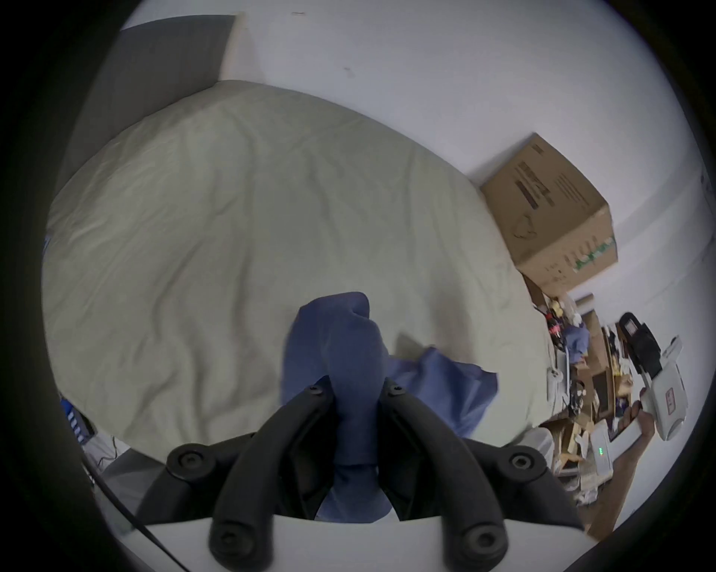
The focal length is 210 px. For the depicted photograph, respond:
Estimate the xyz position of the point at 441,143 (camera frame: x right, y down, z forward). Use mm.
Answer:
(418, -719, 854)

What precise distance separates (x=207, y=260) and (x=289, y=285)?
11.8 centimetres

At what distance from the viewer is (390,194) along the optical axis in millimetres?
479

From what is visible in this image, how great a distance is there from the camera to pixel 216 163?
0.992 feet

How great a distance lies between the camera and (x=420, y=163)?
0.696 metres

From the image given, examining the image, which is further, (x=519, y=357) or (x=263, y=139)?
(x=519, y=357)

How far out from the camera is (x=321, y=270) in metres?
0.304

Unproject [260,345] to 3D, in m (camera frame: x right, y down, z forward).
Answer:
(-0.113, 0.068, 0.224)

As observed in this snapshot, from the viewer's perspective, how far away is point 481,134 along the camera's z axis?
0.756 meters

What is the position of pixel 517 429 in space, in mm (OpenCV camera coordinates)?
(402, 360, 351)

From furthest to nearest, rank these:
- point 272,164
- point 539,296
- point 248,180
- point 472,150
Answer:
point 472,150, point 539,296, point 272,164, point 248,180

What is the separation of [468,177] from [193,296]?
1.308m

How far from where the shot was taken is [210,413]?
163 millimetres

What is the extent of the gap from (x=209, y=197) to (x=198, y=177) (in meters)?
0.065

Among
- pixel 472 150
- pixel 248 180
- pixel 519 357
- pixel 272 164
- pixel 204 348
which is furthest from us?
pixel 472 150

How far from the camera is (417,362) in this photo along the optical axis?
0.304 m

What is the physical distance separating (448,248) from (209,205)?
20.00 inches

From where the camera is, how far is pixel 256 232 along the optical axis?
282mm

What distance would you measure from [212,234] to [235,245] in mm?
42

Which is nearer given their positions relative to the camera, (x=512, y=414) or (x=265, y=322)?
(x=265, y=322)

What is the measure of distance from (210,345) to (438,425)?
0.779ft

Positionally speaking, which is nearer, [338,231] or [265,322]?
[265,322]

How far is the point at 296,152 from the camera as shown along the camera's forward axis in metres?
0.407
